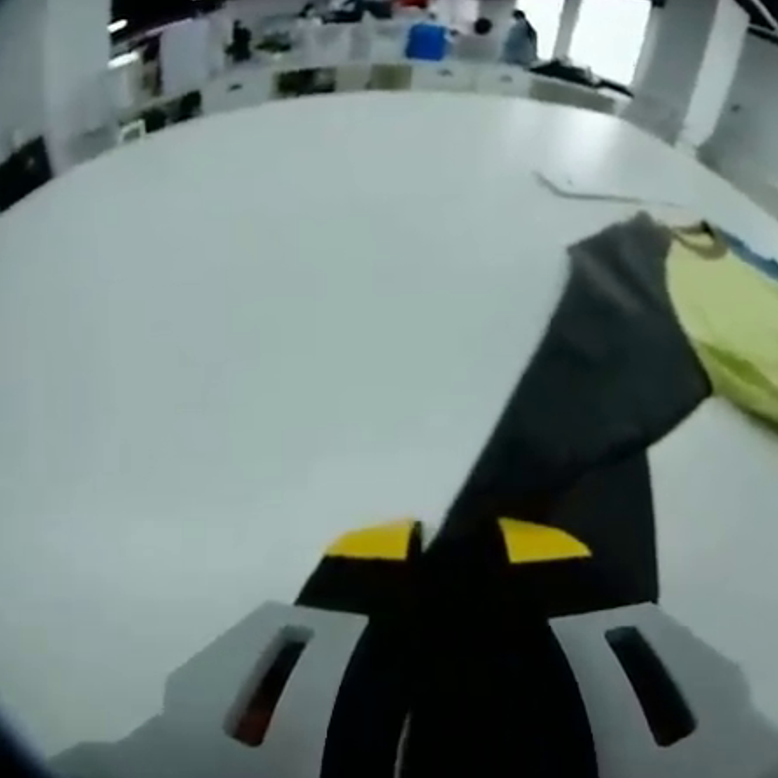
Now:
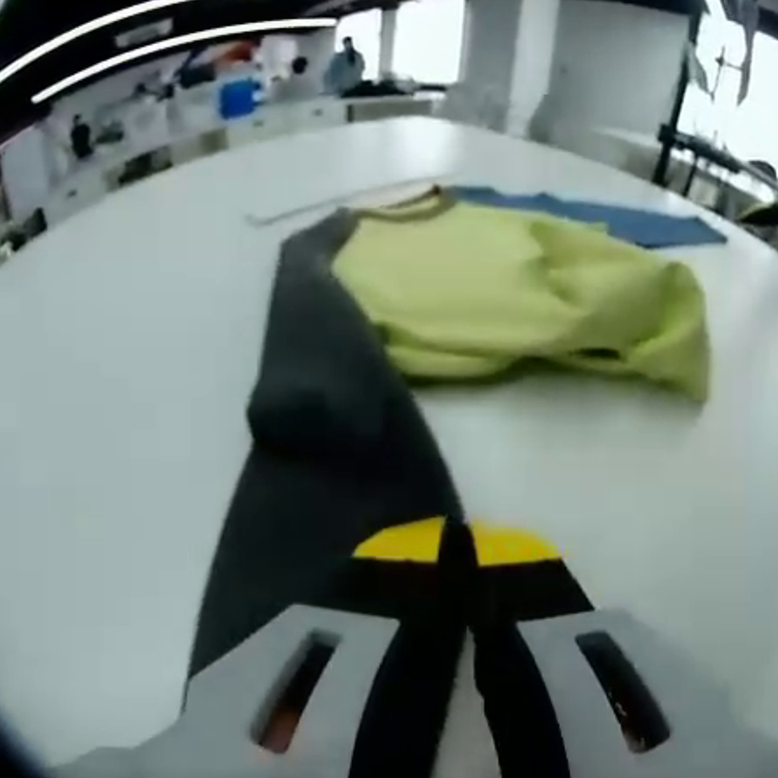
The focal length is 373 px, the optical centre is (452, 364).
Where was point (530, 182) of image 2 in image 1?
[758, 241]
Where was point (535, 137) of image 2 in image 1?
[700, 165]
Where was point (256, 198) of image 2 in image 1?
[533, 160]
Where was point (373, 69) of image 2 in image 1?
[547, 48]
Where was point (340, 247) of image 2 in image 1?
[663, 260]
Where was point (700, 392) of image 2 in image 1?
out of view
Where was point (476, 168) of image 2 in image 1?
[714, 208]
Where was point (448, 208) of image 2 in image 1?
[723, 253]
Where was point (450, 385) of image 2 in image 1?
[771, 427]
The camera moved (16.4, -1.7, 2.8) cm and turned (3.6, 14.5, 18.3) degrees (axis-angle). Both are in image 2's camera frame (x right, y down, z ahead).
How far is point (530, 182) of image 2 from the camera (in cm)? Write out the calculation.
Same point in image 1: (758, 241)
Lens distortion: too large to triangulate
Depth by eye ≈ 48.8 cm
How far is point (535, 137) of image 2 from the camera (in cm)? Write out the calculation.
Same point in image 1: (700, 165)
Lens distortion: too large to triangulate
Depth by eye ≈ 368.2 cm
